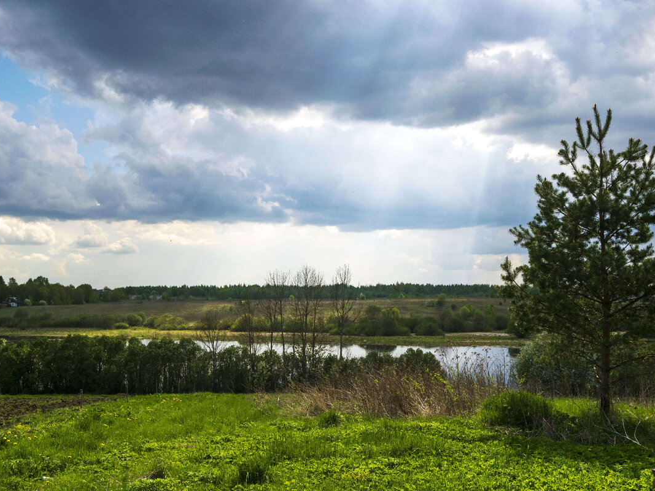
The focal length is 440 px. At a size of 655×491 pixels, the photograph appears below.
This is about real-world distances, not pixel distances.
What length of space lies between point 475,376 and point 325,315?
38.7 meters

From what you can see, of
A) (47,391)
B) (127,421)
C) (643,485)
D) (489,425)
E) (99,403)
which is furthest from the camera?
(47,391)

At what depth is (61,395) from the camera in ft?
88.1

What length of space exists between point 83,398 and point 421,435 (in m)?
22.9

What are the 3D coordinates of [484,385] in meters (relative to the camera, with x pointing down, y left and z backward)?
(3.53, -3.94, -11.06)

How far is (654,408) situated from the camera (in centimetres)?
969

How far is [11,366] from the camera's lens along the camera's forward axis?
29.0 metres

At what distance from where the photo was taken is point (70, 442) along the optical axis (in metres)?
8.68

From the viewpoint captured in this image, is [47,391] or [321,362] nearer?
[47,391]

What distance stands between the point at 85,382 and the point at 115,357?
2508 mm

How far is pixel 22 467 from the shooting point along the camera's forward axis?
7.22 metres

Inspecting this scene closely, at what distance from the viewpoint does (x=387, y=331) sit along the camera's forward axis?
2931 inches

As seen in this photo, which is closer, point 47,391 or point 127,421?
point 127,421

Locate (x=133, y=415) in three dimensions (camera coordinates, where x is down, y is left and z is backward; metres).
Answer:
(4.88, 5.58, -12.47)

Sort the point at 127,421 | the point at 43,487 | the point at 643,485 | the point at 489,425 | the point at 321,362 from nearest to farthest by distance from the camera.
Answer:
1. the point at 643,485
2. the point at 43,487
3. the point at 489,425
4. the point at 127,421
5. the point at 321,362

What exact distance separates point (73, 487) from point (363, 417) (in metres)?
5.78

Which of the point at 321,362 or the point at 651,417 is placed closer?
the point at 651,417

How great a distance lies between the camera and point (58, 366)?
29295 mm

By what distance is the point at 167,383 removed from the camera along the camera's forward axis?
30966mm

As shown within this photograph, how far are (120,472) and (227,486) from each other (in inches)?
86.9

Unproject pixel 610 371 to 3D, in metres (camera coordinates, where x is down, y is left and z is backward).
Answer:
(2.62, -5.89, -9.22)

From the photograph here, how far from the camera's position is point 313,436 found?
7.98 m

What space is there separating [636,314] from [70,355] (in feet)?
105
